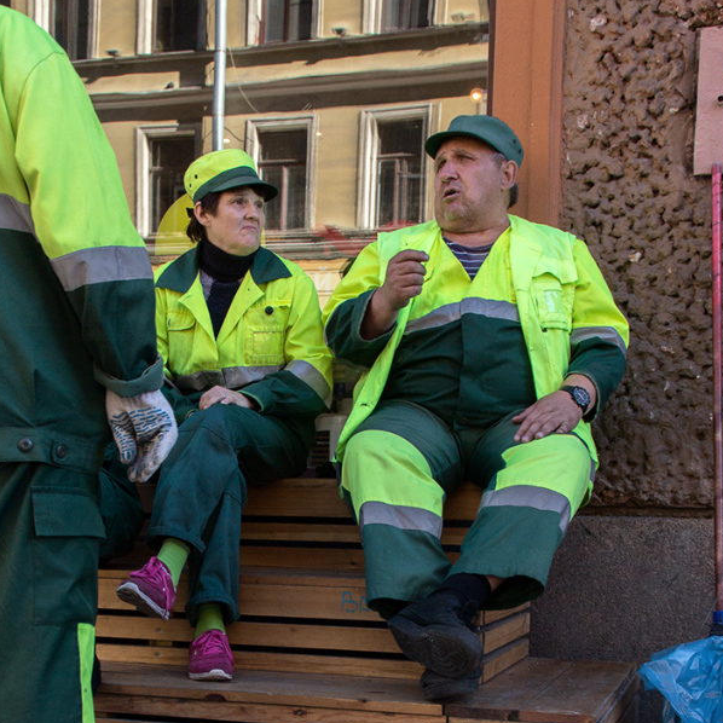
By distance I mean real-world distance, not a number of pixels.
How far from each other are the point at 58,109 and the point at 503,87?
2.53 meters

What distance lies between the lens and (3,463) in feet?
7.25

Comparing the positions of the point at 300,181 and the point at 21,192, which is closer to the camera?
the point at 21,192

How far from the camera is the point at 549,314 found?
3.68 m

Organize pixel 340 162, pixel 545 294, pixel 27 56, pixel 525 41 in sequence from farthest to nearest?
pixel 340 162, pixel 525 41, pixel 545 294, pixel 27 56

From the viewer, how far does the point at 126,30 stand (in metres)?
5.64

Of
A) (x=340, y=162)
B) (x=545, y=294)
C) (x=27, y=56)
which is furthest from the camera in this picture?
(x=340, y=162)

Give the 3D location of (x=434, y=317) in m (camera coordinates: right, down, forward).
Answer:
(0.23, -0.14, 3.71)

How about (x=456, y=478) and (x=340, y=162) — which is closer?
(x=456, y=478)

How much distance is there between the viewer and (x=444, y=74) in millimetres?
4995

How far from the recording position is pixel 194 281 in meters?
4.11

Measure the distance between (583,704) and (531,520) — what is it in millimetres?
497

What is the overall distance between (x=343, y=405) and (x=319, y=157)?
1.41m

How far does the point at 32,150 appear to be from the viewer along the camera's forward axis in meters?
2.17

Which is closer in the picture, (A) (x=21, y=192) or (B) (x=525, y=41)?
(A) (x=21, y=192)

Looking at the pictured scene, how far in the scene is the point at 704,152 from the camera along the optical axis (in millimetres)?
4104

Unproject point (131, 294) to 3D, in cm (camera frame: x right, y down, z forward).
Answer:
(-46, -13, 225)

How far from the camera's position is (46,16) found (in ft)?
18.8

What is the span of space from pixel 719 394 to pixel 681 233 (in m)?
0.61

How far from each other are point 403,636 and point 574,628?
55.4 inches

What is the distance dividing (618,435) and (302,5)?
258 cm

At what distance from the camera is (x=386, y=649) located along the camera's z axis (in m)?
3.30

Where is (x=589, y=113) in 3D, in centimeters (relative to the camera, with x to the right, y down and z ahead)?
(83, -91, 427)
